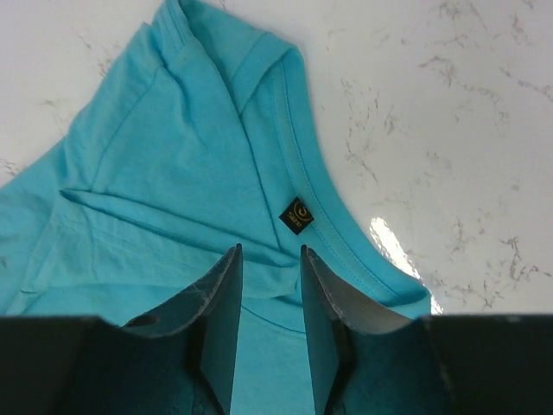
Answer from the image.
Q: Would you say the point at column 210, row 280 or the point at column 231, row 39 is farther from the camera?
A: The point at column 231, row 39
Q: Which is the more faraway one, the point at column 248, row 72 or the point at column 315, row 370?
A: The point at column 248, row 72
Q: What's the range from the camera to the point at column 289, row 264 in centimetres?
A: 21.0 cm
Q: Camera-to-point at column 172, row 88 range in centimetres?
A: 20.9 cm
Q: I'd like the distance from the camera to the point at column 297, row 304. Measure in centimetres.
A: 21.3 cm
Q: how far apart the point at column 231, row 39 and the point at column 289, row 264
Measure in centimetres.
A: 14.2 cm
